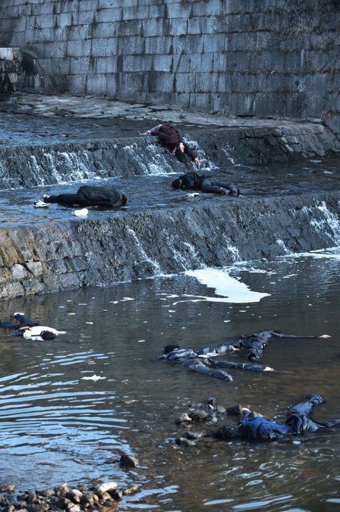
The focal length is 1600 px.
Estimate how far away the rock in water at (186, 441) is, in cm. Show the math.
Endpoints: (175, 440), (195, 444)
Real size ≈ 11.9 cm
Apparent size = √((195 − 175)² + (444 − 440)²) = 20 px
Depth = focal length × real size ÷ apparent size = 1600 × 11.9 ÷ 20 = 952.0 cm
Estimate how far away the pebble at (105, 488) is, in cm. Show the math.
Endpoints: (96, 490), (117, 484)
Real size ≈ 10.9 cm
Apparent size = √((117 − 96)² + (490 − 484)²) = 22 px
Depth = focal length × real size ÷ apparent size = 1600 × 10.9 ÷ 22 = 792.7 cm
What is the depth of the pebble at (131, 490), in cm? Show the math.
Endpoints: (122, 493), (139, 487)
Real size ≈ 9.1 cm
Apparent size = √((139 − 122)² + (493 − 487)²) = 18 px
Depth = focal length × real size ÷ apparent size = 1600 × 9.1 ÷ 18 = 808.9 cm
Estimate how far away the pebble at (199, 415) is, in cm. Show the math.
Endpoints: (188, 415), (207, 415)
Real size ≈ 11.8 cm
Apparent size = 207 − 188 = 19 px
Depth = focal length × real size ÷ apparent size = 1600 × 11.8 ÷ 19 = 993.7 cm
